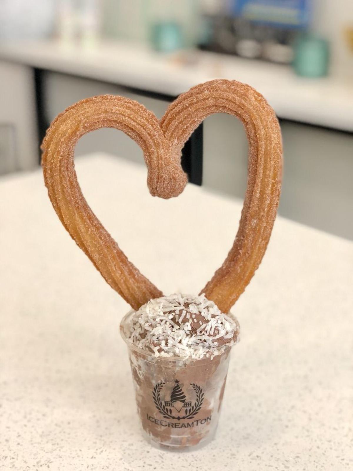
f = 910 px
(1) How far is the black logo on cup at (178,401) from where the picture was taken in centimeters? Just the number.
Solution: 68.1
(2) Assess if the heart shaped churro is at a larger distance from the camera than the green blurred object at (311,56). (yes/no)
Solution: no
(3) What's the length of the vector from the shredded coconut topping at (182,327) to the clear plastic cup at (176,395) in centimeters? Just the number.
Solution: 5.3
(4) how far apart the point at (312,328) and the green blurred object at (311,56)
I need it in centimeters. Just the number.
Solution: 117.2
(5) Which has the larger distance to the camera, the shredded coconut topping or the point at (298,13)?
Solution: point at (298,13)
